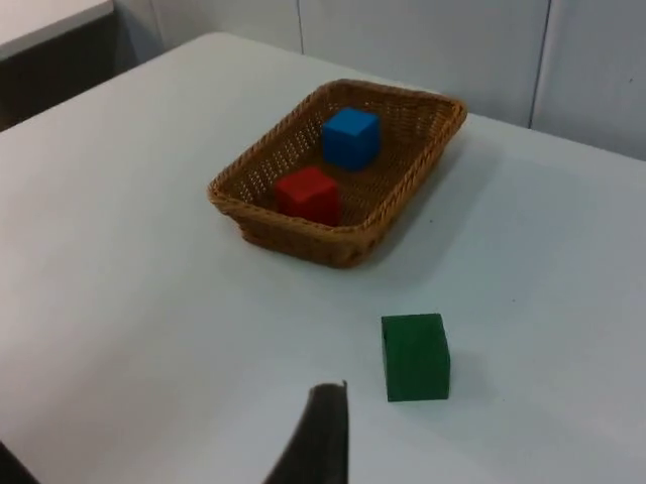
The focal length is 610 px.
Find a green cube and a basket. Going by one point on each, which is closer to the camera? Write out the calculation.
Green cube: at (414, 355), depth ≈ 47.1 cm
Basket: at (333, 247), depth ≈ 59.2 cm
Comparison: 47.1 < 59.2
Closer: green cube
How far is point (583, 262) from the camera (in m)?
0.602
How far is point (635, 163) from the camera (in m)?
0.716
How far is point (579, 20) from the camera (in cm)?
70.8
